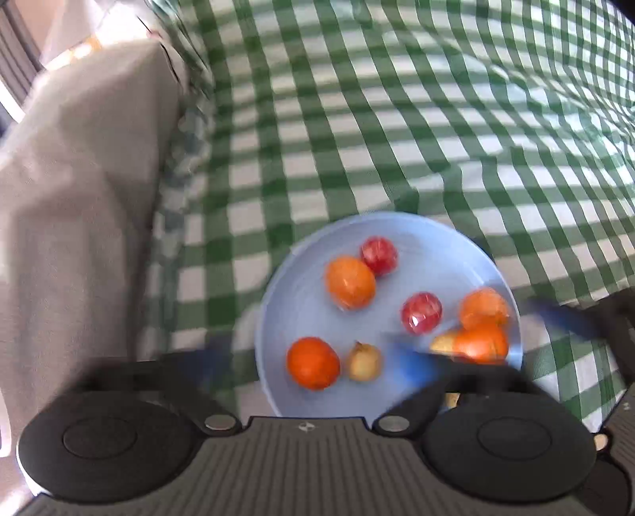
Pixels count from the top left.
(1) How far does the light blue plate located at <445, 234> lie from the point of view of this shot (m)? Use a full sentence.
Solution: In camera coordinates, the light blue plate located at <445, 234> has a depth of 0.225 m.
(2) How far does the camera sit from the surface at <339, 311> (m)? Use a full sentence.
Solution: The range from the camera to the surface at <339, 311> is 0.220 m.
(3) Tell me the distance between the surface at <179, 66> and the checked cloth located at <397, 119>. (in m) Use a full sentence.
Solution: A straight line from the surface at <179, 66> to the checked cloth located at <397, 119> would be 0.286 m long.
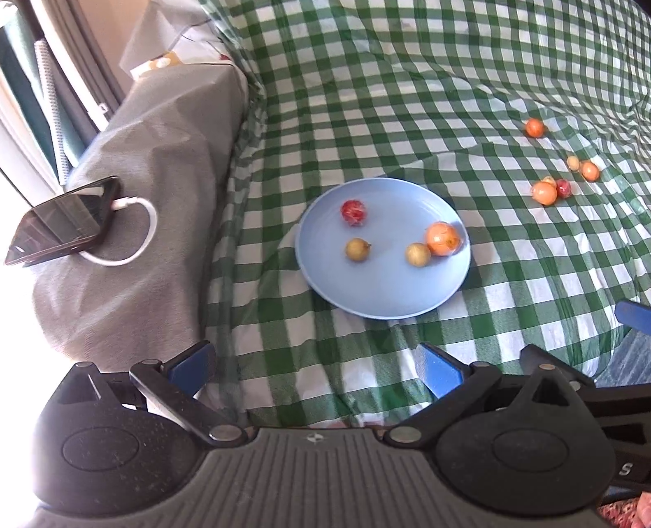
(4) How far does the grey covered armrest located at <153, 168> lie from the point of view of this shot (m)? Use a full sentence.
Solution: In camera coordinates, the grey covered armrest located at <153, 168> has a depth of 0.274 m.
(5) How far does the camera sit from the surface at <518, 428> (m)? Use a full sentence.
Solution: The range from the camera to the surface at <518, 428> is 0.053 m.
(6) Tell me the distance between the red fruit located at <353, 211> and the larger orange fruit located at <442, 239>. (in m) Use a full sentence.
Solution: A straight line from the red fruit located at <353, 211> to the larger orange fruit located at <442, 239> would be 0.110 m long.
